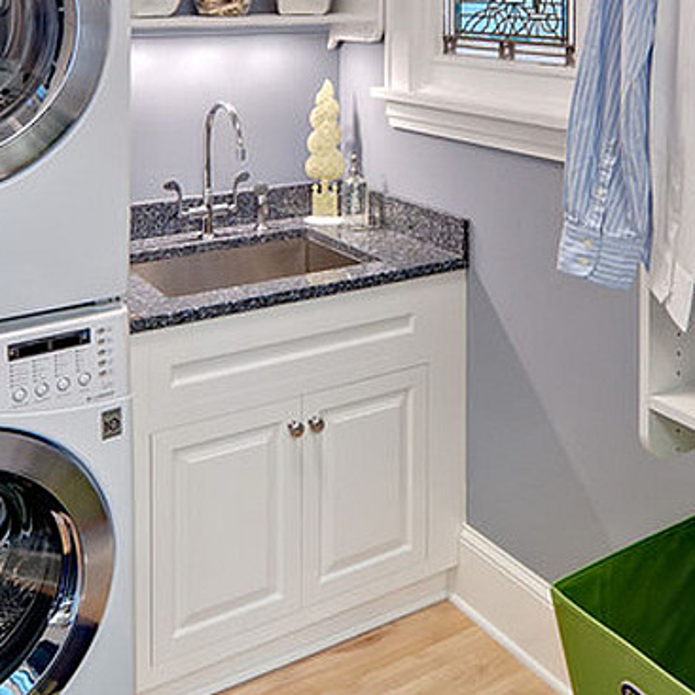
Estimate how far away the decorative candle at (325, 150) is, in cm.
297.3
